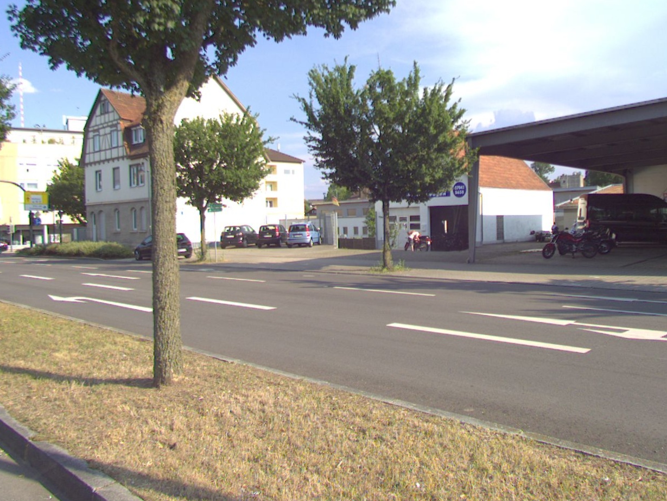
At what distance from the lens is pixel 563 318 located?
873cm

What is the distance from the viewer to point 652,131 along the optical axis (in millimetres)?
19314

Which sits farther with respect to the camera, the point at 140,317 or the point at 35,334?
the point at 140,317

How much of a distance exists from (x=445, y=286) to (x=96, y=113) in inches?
1435

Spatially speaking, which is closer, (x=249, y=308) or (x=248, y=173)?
(x=249, y=308)

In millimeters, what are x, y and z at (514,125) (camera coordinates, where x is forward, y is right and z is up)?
(18719, 6451, 4305)

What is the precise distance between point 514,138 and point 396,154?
4.59 metres

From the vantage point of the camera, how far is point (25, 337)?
756 centimetres

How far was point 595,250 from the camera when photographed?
20.4 metres

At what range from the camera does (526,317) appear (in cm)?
885

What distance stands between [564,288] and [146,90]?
11.6 m

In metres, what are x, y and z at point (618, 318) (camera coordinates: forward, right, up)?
(8.48, 4.59, -1.07)

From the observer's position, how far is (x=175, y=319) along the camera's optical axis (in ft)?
31.3

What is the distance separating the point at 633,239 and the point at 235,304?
22206mm

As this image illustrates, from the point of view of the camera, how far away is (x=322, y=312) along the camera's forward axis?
9.99 metres

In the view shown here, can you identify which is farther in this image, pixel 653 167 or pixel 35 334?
pixel 653 167

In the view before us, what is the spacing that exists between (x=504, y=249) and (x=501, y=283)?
1493 centimetres

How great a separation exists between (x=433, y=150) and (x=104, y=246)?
24974 mm

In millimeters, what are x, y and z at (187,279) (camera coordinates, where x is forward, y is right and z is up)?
(18643, -4869, -941)

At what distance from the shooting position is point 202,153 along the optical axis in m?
26.8

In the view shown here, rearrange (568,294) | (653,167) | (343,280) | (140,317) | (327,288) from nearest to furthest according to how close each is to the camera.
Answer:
1. (140,317)
2. (568,294)
3. (327,288)
4. (343,280)
5. (653,167)

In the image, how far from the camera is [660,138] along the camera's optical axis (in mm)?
22936

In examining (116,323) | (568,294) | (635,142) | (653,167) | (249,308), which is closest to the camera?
(116,323)
